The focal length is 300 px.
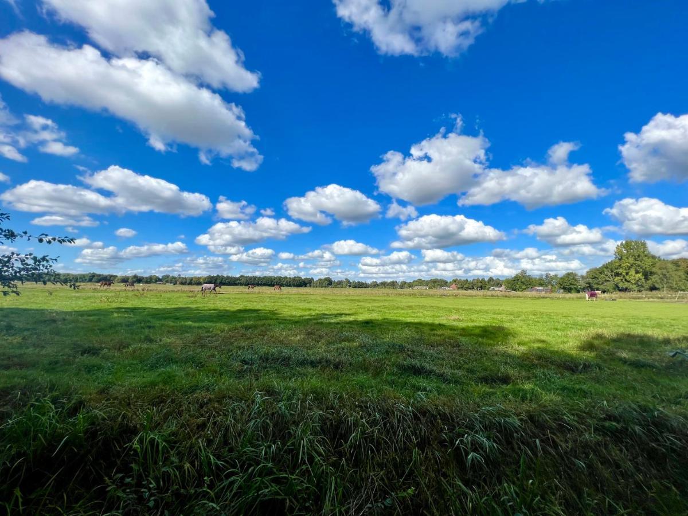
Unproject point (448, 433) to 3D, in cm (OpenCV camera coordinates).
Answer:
(167, 282, 474)

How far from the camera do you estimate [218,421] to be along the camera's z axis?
4.68 m

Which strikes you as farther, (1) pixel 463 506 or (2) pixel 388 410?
(2) pixel 388 410

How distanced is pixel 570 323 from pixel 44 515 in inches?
986

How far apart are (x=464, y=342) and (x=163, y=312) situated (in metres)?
20.2

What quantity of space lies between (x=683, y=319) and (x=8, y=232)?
1522 inches

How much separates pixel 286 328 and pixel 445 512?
1218 cm

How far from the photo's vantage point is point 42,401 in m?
4.76

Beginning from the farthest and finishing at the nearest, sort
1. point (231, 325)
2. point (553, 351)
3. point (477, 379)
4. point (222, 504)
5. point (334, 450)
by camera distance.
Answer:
point (231, 325) → point (553, 351) → point (477, 379) → point (334, 450) → point (222, 504)

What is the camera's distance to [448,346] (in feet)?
39.2

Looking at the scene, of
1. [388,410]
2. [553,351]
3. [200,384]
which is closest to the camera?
[388,410]

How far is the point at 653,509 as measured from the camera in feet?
12.1

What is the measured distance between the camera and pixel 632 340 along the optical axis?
13664mm

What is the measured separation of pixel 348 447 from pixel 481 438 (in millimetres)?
2038

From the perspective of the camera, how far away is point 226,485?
372 cm

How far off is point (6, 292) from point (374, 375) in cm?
742

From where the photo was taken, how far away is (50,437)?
396 cm

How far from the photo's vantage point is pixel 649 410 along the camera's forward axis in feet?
18.1

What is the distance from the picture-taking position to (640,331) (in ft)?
53.7

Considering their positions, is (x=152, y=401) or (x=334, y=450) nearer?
(x=334, y=450)

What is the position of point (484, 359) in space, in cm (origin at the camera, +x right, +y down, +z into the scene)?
(473, 340, 992)

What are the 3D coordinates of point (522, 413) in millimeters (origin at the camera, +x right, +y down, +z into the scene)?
(3153, 2748, 5215)

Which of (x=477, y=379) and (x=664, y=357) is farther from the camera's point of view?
(x=664, y=357)
